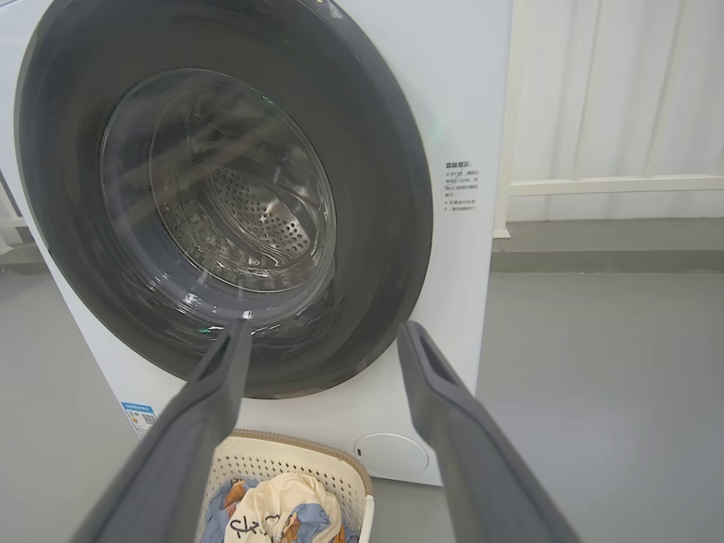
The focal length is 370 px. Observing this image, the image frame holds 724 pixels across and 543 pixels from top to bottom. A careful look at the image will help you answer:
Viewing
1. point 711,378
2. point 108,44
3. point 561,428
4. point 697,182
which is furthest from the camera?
point 697,182

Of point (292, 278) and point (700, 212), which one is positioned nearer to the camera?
point (292, 278)

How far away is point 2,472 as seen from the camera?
0.62 metres

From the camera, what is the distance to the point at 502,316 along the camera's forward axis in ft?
3.38

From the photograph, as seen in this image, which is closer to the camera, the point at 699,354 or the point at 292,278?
the point at 292,278

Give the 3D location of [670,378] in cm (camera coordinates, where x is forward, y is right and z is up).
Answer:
(79.3, 61.6, -21.5)

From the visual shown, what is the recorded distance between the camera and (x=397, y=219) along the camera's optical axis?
34.6cm

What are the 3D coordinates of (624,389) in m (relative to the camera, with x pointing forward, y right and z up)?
(0.776, 0.515, -0.235)

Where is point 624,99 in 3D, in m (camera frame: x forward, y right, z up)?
(1.169, 0.740, 0.485)

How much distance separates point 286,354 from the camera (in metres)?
0.45

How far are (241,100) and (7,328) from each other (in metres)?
1.46

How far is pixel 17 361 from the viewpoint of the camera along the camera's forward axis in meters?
0.97

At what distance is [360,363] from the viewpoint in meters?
0.42

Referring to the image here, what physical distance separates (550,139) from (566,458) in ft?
3.17

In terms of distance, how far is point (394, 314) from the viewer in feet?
1.27

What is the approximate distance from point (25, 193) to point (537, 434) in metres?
0.87

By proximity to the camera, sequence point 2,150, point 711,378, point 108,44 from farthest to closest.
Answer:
point 711,378 → point 2,150 → point 108,44

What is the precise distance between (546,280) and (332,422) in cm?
90.8

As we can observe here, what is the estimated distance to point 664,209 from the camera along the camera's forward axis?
1.36 meters

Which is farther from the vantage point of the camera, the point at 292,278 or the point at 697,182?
the point at 697,182

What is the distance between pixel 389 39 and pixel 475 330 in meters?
0.30

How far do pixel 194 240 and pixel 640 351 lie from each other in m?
0.95

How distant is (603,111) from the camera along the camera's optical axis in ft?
3.90
